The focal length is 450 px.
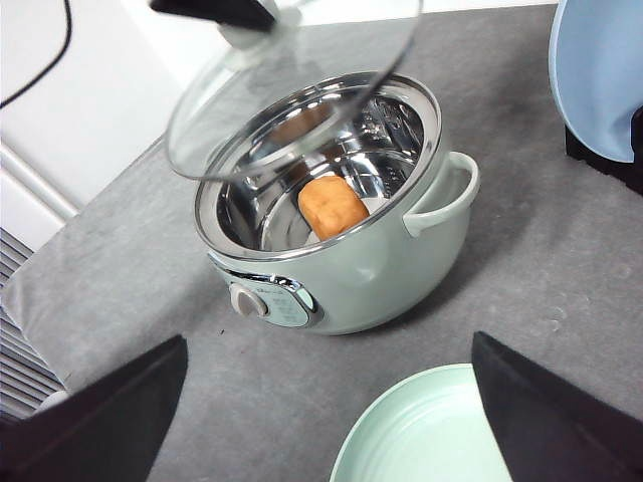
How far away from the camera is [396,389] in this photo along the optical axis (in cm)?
35.1

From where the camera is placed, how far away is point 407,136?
0.43m

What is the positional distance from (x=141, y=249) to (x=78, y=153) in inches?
32.74

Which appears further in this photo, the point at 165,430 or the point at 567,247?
the point at 567,247

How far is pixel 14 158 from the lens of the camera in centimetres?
122.1

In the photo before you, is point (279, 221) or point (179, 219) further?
point (179, 219)

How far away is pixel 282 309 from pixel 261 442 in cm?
12.2

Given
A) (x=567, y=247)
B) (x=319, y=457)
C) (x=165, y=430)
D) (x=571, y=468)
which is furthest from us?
(x=567, y=247)

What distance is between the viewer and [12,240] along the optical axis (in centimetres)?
130.1

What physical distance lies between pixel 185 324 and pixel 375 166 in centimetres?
28.1

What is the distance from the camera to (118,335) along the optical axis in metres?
0.56

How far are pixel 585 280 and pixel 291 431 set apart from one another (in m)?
0.28

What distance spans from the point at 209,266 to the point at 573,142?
431 mm

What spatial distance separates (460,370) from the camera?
34.3 centimetres

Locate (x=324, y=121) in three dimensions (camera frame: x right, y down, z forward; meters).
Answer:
(-0.007, -0.126, 0.480)

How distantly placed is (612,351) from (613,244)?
99 millimetres

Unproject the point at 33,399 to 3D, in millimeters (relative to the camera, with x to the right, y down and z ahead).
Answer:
(-903, 486, 1385)

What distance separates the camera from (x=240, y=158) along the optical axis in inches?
18.85

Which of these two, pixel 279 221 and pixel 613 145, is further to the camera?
pixel 279 221

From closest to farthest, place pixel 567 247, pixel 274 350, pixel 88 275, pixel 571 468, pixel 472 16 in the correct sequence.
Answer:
pixel 571 468
pixel 567 247
pixel 274 350
pixel 88 275
pixel 472 16

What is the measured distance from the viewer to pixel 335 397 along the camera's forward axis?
15.55 inches

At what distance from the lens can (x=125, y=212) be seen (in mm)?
746

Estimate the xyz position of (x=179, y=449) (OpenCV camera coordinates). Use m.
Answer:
(-0.140, 0.194, 0.423)
